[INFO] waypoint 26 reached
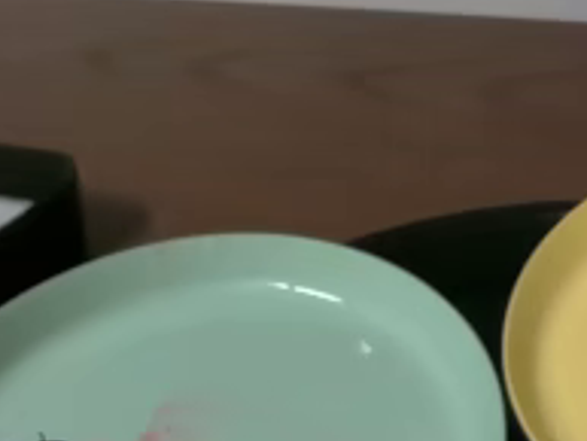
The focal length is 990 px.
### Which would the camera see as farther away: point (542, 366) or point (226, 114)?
The more distant is point (226, 114).

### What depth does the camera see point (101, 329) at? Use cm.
That's 38.4 cm.

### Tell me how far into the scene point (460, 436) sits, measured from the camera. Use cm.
The depth is 32.1 cm.

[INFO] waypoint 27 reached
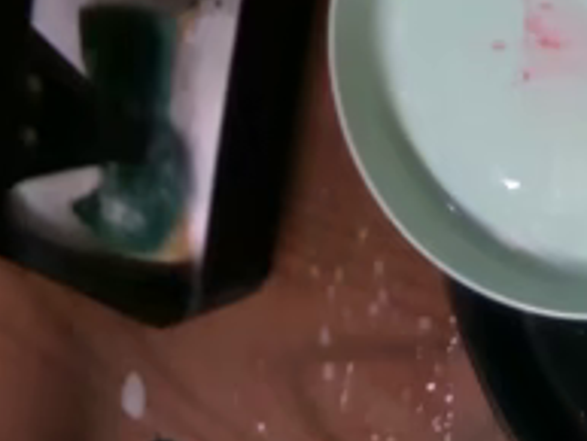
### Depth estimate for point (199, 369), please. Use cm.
Approximately 48.2 cm.

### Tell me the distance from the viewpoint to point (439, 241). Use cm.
Depth: 33.9 cm.

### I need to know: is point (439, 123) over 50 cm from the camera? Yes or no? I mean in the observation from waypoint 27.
No

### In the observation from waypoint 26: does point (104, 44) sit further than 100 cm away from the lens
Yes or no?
No

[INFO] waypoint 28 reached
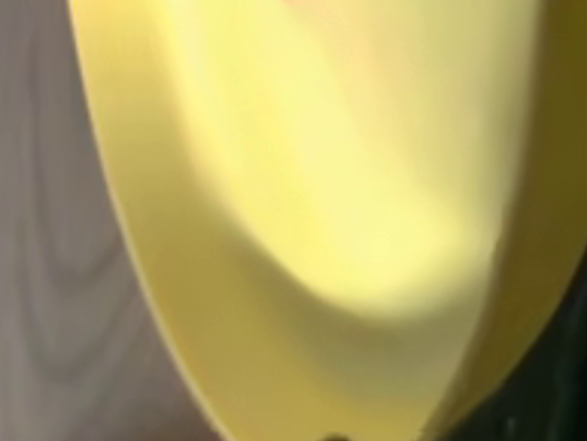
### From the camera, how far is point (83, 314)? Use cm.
Approximately 41.0 cm.

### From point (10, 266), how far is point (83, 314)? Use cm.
Best guess: 8.5 cm.

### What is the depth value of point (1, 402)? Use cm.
Maybe 59.7 cm.

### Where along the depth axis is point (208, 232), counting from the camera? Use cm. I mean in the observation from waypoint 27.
Roughly 41.1 cm.

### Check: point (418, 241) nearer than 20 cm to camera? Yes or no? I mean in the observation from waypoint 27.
No

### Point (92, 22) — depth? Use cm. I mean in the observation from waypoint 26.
Roughly 74.9 cm.

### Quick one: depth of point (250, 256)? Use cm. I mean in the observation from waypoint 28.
Roughly 19.6 cm from the viewpoint.

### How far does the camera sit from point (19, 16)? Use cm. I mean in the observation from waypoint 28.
I'd say 35.8 cm.

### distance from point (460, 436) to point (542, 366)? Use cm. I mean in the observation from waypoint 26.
Around 3.6 cm.

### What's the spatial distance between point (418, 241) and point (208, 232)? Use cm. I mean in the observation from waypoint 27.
About 10.4 cm apart.

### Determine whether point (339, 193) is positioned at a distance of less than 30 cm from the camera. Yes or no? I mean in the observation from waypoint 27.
No

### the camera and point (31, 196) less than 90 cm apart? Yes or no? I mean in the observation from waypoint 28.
Yes

